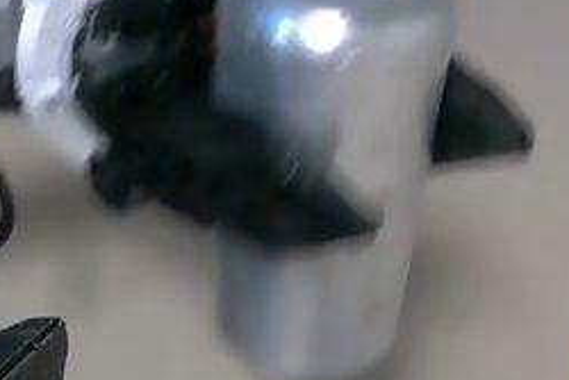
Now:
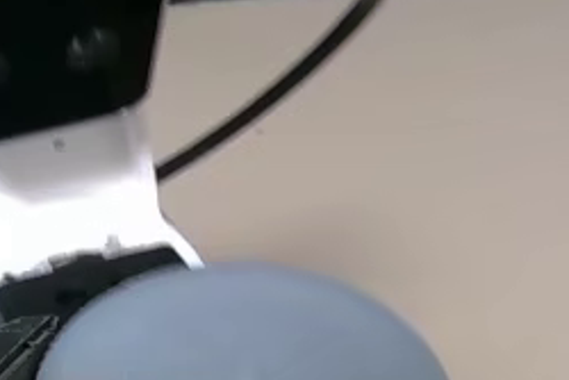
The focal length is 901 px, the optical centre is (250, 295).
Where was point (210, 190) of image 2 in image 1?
hidden
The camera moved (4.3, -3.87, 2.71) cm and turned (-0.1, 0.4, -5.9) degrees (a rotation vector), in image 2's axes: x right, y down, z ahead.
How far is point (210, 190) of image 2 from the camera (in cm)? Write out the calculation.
Match in image 1: hidden, so can't triangulate
Estimated depth ≈ 49.3 cm
